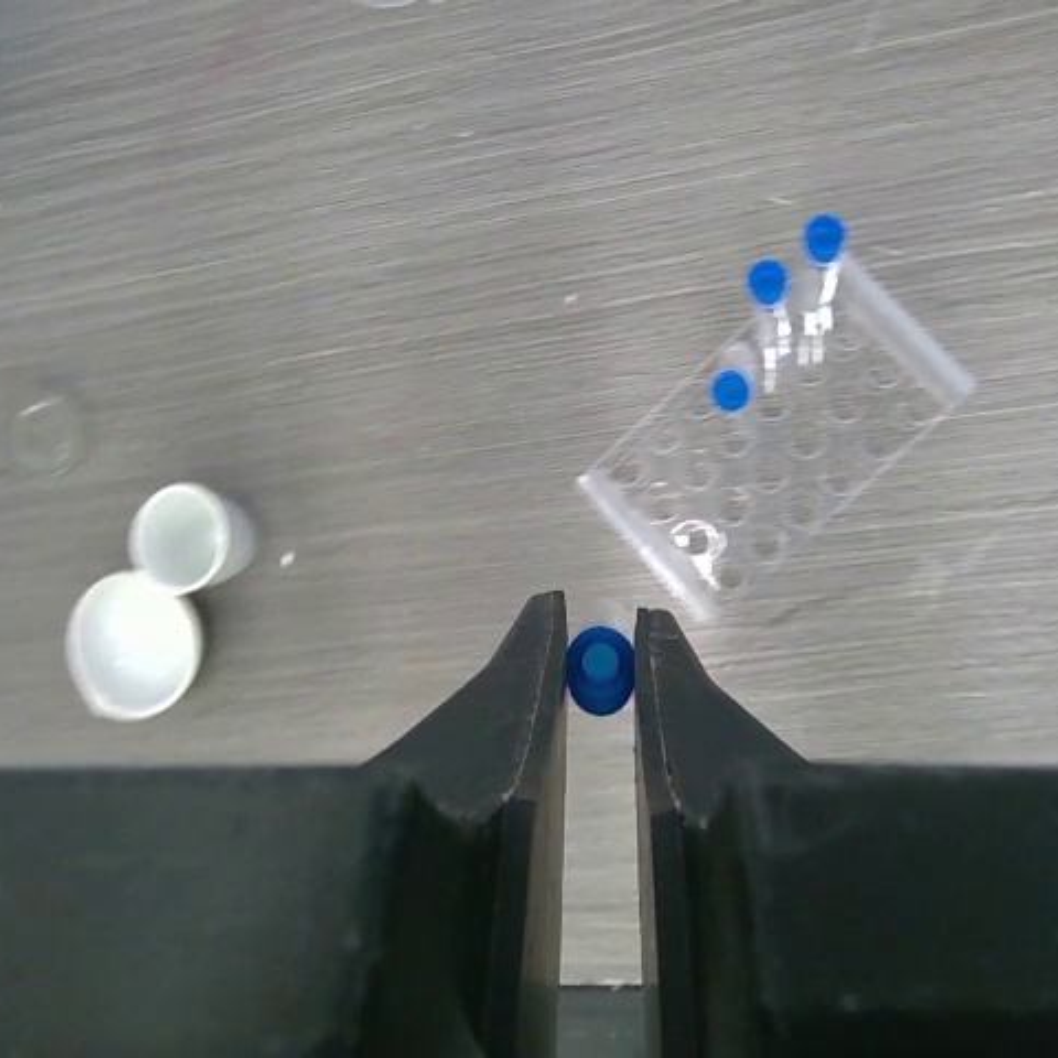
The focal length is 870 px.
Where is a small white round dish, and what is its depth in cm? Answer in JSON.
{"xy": [133, 633], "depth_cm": 38.7}
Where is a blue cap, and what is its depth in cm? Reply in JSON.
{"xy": [598, 655], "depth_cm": 13.4}
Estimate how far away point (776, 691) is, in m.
0.35
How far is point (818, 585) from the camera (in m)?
0.35
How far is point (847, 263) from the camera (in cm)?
34.8
